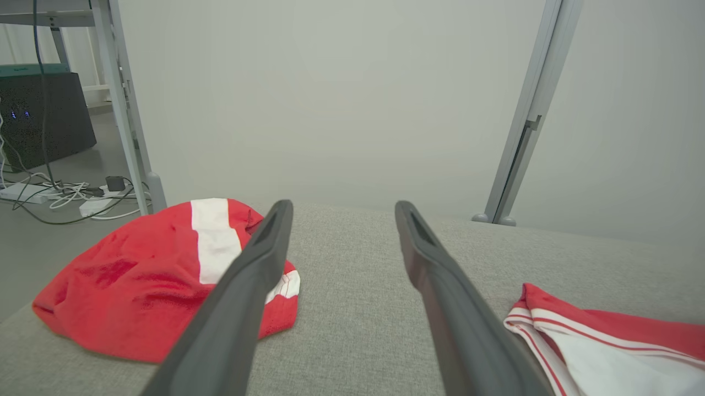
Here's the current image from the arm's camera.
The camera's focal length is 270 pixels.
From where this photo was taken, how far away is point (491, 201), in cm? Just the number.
69
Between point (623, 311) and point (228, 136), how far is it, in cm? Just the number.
82
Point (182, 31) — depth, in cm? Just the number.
64
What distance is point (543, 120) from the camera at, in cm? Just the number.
60
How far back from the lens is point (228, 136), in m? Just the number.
0.74
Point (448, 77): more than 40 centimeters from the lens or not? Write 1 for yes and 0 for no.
1
